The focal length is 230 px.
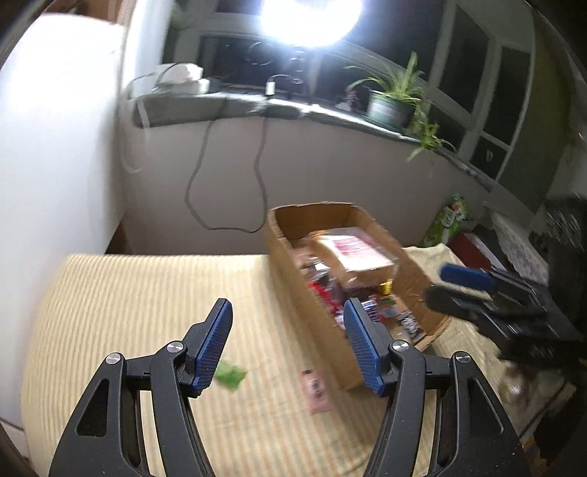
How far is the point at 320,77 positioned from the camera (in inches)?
40.17

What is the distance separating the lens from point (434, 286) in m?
0.128

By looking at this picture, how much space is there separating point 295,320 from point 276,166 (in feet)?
1.386

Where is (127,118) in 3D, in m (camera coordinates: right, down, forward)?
(-0.388, -0.299, 0.371)

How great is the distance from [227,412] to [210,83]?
2.061 feet

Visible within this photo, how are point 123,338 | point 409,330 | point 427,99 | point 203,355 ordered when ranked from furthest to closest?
point 427,99 > point 409,330 > point 123,338 > point 203,355

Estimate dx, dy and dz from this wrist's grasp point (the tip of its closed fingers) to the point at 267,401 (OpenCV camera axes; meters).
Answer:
(-0.021, 0.119, 0.049)

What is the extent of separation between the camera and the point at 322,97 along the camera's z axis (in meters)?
1.097

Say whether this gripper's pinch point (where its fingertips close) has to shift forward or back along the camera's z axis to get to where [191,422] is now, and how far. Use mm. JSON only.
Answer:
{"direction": "back", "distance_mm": 86}

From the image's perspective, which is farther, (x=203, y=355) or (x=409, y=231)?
(x=409, y=231)

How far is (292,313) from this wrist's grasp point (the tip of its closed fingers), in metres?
0.148

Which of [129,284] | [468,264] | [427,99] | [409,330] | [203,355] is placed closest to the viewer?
[203,355]

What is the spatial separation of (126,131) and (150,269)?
0.392m

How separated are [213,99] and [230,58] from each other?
0.829 m

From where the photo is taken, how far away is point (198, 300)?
0.820ft

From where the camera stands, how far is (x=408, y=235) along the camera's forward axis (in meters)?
0.892

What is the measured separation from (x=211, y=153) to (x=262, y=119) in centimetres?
14.6

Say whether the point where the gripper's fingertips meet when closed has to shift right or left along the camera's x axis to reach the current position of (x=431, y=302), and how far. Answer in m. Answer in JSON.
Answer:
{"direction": "right", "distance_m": 0.097}

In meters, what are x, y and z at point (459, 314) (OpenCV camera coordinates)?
(0.109, 0.045, 0.109)

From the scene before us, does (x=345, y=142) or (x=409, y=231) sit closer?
(x=345, y=142)

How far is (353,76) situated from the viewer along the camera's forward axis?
3.365 ft

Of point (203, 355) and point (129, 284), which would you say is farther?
point (129, 284)

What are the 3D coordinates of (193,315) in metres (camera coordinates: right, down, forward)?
(-0.110, 0.082, 0.234)

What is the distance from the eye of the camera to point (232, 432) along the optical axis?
14.7 cm

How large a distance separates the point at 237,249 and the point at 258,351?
503 mm

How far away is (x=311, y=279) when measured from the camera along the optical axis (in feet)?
0.802

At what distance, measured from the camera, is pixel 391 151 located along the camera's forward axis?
60.6 cm
